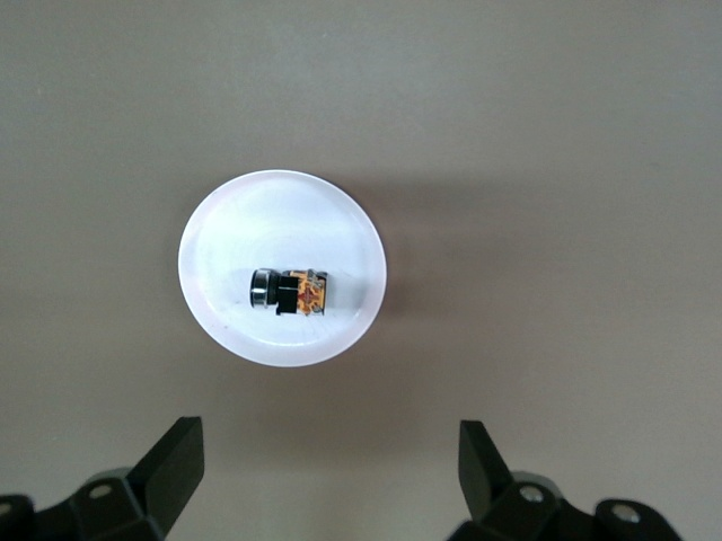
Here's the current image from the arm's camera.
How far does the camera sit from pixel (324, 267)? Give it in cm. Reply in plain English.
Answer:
It's roughly 41 centimetres from the lens.
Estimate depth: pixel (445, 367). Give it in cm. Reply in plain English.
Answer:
Roughly 44 centimetres.
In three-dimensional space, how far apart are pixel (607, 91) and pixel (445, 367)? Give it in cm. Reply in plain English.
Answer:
About 29 centimetres.
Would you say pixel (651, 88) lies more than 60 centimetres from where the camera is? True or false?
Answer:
False
